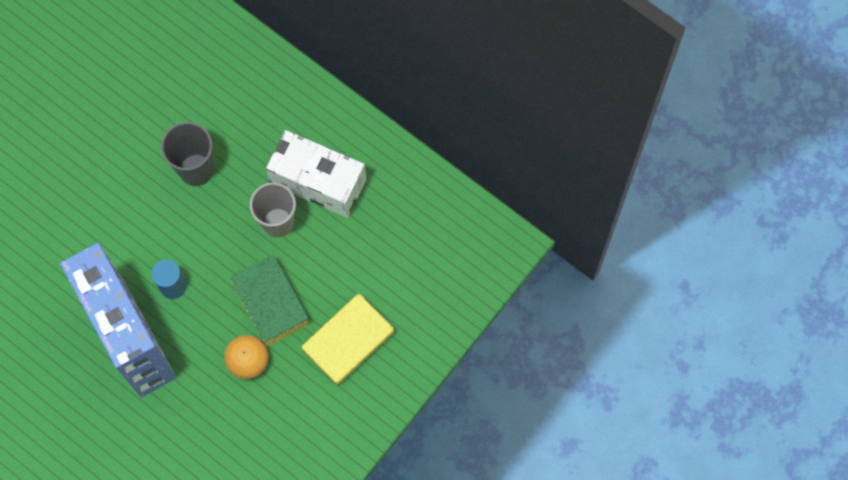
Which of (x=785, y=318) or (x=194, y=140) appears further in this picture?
(x=785, y=318)

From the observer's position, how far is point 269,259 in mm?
2578

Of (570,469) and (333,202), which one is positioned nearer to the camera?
(333,202)

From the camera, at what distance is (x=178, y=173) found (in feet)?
8.46

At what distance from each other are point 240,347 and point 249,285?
0.326ft

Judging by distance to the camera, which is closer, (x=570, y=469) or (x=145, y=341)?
(x=145, y=341)

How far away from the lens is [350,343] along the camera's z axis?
100.34 inches

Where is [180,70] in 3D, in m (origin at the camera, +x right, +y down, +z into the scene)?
(-0.371, -0.258, 2.697)

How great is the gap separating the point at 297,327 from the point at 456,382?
86.0 centimetres

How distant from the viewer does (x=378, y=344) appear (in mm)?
2553

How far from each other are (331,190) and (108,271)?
1.178 ft

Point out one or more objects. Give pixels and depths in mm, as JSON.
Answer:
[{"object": "cup", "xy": [273, 209], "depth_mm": 2629}, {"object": "box", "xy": [118, 320], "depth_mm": 2370}]

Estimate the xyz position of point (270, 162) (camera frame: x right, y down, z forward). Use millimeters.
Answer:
(-223, -113, 2576)

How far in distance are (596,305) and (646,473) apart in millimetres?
336

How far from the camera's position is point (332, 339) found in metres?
2.55

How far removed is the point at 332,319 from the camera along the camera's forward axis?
2.56 metres

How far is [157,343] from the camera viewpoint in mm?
2551

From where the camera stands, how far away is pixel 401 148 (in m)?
2.66
